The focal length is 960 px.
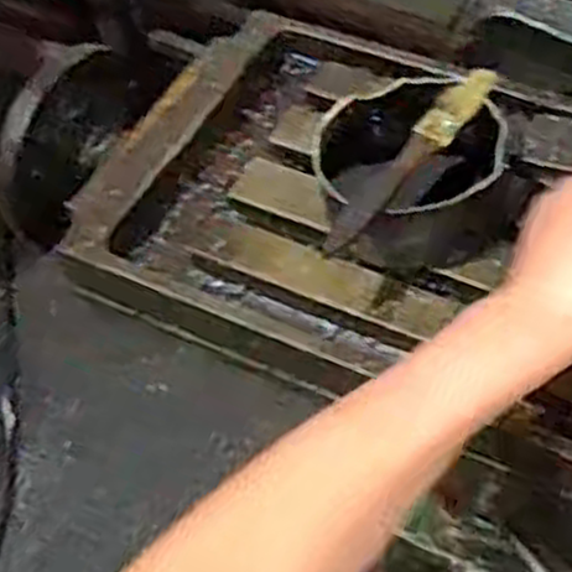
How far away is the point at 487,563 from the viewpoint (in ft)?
2.172

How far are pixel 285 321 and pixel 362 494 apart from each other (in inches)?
8.76

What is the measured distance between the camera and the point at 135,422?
5.374ft

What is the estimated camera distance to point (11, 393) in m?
1.552

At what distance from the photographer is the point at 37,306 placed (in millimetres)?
1587

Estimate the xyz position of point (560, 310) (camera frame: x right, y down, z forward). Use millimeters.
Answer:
(117, 11, 407)

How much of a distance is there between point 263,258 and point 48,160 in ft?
0.667

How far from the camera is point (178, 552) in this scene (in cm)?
36.2

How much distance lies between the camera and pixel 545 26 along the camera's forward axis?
2.131ft

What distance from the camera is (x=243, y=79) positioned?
0.683m

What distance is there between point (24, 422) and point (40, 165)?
3.029 ft

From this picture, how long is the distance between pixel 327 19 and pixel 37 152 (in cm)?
113.5

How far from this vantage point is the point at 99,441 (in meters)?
1.616

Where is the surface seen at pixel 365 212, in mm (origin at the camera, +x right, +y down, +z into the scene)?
(43, -40, 517)

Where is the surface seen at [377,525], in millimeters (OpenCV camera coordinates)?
(36, 92, 388)

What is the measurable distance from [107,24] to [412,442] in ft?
5.305

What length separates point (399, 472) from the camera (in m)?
0.387
